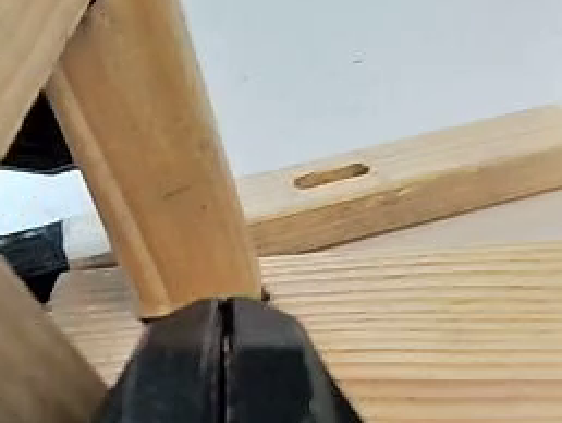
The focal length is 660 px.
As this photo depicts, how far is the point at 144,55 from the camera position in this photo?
14.3cm

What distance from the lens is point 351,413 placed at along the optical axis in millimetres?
69

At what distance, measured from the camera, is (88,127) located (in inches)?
5.85

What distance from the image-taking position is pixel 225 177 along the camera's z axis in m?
0.160

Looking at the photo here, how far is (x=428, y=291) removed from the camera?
0.173 m

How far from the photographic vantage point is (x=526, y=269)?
178mm

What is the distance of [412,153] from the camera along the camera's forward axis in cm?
25.4

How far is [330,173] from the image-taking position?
0.250 meters
